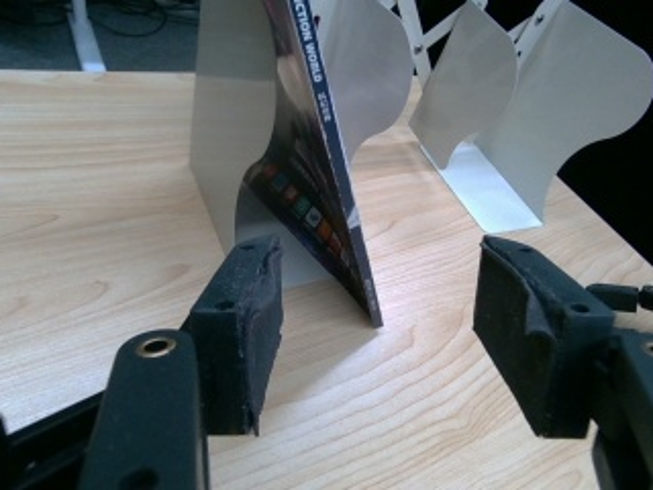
As far as I can tell, pixel (47,370) is 23.3 centimeters from the camera.
distance from pixel (33,52) to pixel (378,448) is roughly 173.1 centimeters
Seen from the camera, pixel (600,284) lies at a depth of 37.8 centimeters.
The range from the camera to pixel (327,94) is 15.4 centimeters.
The image puts pixel (198,107) at a depth of 31.7 centimeters.
Measured in 3D, the distance from pixel (327,94) to pixel (600,284) is 33.8 centimeters.
The depth of pixel (378,448) is 25.5 centimeters.
From where the picture was taken, pixel (411,299) is about 33.7 centimeters away.
